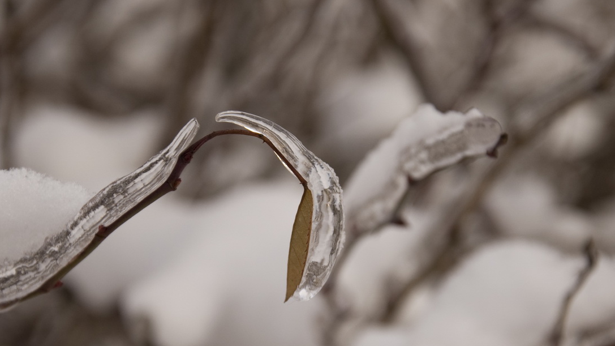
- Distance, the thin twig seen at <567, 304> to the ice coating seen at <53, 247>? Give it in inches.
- 5.8 inches
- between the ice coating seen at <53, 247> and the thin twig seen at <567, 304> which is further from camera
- the thin twig
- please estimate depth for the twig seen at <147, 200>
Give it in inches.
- 5.2 inches
